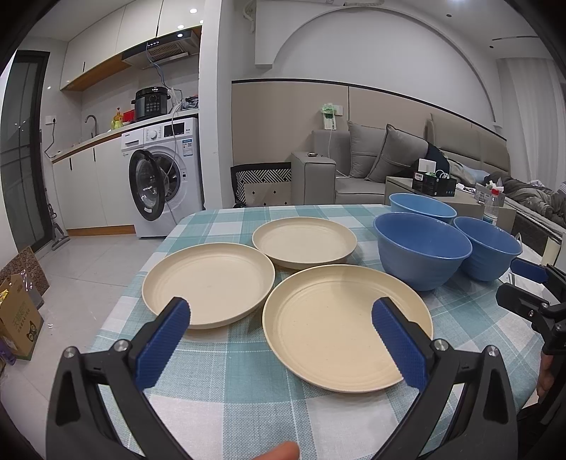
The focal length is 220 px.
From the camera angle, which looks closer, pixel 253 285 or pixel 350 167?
pixel 253 285

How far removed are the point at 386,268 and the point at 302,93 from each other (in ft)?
6.020

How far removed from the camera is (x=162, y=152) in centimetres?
121.7

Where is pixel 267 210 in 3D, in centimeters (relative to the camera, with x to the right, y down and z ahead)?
(-4.0, -7.1, 62.8)

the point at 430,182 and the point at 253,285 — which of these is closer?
the point at 253,285

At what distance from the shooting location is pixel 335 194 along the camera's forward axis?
1.228 metres

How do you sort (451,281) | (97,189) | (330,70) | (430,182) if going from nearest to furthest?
(451,281), (430,182), (97,189), (330,70)

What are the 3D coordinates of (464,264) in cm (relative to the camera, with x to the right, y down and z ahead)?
(33.5, 5.4, 29.0)

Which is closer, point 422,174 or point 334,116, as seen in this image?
point 422,174

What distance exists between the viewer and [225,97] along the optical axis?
1.388 metres

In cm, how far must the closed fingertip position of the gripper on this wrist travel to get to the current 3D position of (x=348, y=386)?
12.7

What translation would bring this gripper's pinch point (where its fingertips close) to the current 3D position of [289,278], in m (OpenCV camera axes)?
(0.011, 0.023, 0.155)

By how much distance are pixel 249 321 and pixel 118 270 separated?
133.6 cm

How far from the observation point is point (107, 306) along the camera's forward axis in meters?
0.812

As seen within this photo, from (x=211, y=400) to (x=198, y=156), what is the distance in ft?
4.789

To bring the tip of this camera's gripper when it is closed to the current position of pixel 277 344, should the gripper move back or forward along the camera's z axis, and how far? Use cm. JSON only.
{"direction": "forward", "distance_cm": 7.3}

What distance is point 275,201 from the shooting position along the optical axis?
201.0 cm

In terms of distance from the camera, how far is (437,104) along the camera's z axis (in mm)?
1588

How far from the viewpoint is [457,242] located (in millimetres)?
276

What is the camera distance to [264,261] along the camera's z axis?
337 millimetres

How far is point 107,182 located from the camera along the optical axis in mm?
1359

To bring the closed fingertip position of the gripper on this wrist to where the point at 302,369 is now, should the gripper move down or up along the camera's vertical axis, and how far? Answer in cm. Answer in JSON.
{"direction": "down", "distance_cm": 9.7}

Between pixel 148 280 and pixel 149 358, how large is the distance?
26.7 cm

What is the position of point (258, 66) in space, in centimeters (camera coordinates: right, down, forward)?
(-20.9, -150.3, 149.9)

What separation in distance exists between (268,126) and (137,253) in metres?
1.477

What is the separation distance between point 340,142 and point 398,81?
3.353ft

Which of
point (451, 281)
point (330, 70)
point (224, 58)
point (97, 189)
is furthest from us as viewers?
point (330, 70)
